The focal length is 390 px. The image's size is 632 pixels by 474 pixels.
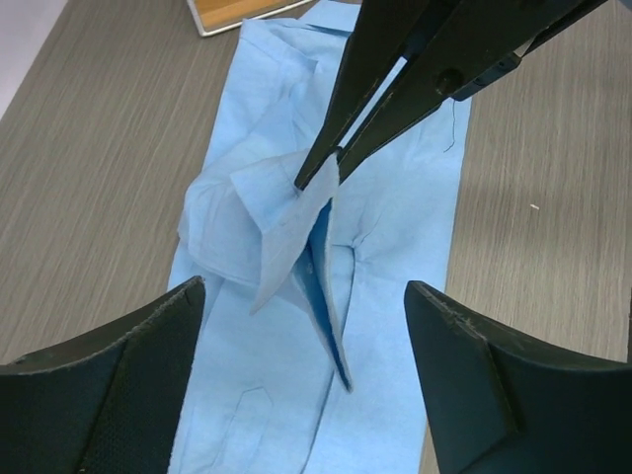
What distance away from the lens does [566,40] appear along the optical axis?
1.448 ft

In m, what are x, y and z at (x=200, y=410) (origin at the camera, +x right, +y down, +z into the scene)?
(-0.102, 0.150, 0.338)

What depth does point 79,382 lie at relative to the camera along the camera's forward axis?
0.226 feet

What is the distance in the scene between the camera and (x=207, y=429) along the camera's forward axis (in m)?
0.334

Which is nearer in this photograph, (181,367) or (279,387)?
(181,367)

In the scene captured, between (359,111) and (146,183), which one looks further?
(146,183)

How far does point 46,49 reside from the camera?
0.476 metres

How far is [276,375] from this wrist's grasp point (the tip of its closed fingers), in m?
0.223

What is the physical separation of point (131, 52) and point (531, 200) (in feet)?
1.600

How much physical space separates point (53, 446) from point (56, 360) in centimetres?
1.7

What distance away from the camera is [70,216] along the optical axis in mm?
409

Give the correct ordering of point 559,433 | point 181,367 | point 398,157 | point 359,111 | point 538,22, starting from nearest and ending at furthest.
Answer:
point 559,433, point 538,22, point 181,367, point 359,111, point 398,157

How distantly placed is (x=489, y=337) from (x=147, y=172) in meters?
0.411

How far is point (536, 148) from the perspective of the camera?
1.330ft

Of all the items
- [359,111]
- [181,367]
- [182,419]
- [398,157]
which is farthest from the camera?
[398,157]

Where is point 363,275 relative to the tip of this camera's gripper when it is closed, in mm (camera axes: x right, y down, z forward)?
(47, 15, 212)

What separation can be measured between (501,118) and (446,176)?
9.7 centimetres

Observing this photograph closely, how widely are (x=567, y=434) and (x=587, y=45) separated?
527 millimetres

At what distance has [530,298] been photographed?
0.363 metres

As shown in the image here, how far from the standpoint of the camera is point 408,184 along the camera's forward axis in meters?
0.389

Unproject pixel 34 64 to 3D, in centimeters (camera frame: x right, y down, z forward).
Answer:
(-34.7, -21.4, 47.1)

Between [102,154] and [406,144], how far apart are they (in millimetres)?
333

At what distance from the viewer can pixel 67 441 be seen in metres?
0.066

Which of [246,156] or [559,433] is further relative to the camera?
[246,156]

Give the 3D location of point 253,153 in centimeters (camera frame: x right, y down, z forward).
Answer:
(-6.7, -9.0, 40.8)

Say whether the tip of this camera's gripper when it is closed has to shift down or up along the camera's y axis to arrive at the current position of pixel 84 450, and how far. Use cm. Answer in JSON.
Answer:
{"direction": "down", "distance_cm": 2.1}

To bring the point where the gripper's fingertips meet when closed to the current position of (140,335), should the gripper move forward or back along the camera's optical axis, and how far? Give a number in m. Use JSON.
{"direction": "back", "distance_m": 0.056}
